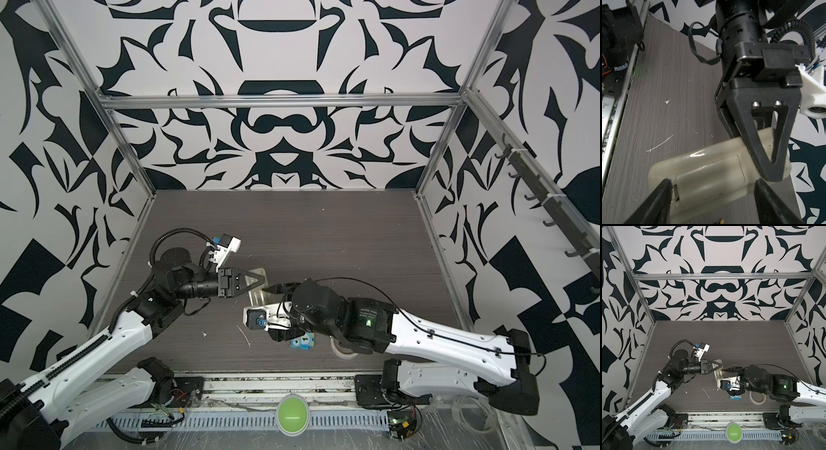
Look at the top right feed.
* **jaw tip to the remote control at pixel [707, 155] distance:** 2.2 centimeters
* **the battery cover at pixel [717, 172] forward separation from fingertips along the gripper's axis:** 1.2 centimeters
